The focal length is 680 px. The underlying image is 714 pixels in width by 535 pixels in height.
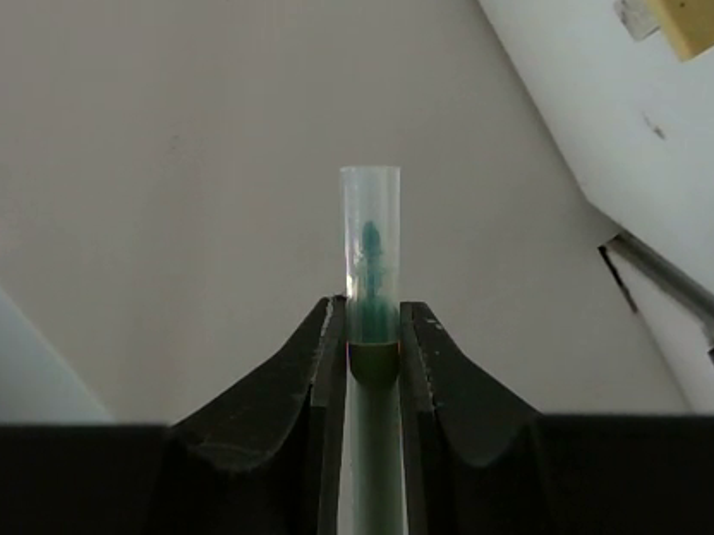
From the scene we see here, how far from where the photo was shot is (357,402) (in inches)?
5.70

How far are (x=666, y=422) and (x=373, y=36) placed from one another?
62.8 centimetres

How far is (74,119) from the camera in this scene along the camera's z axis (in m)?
0.629

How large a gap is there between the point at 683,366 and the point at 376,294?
0.636 m

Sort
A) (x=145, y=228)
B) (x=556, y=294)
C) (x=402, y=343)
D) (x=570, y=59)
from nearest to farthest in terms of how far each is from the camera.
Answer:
(x=402, y=343), (x=570, y=59), (x=145, y=228), (x=556, y=294)

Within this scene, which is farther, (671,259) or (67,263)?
(67,263)

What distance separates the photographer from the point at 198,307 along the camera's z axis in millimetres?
695

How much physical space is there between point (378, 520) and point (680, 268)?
0.413 m

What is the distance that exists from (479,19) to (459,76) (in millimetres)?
56

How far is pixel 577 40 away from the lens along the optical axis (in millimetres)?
400

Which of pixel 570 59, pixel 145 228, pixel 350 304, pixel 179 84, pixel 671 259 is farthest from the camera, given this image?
pixel 145 228

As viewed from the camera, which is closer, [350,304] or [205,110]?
[350,304]

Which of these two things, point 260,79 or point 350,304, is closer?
point 350,304

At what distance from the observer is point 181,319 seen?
698mm

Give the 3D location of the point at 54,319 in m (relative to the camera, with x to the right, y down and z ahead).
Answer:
(-0.303, 0.052, 0.688)

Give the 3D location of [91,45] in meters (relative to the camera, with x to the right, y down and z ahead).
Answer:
(-0.243, -0.204, 0.609)

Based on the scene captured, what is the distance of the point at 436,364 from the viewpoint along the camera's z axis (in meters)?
0.102

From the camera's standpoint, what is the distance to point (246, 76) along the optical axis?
0.625 meters

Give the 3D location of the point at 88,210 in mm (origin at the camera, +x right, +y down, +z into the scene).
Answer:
(-259, -56, 656)

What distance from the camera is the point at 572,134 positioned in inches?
22.25

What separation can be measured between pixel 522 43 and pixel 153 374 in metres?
0.487

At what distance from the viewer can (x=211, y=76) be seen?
2.045 ft

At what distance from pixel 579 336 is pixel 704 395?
0.134 m
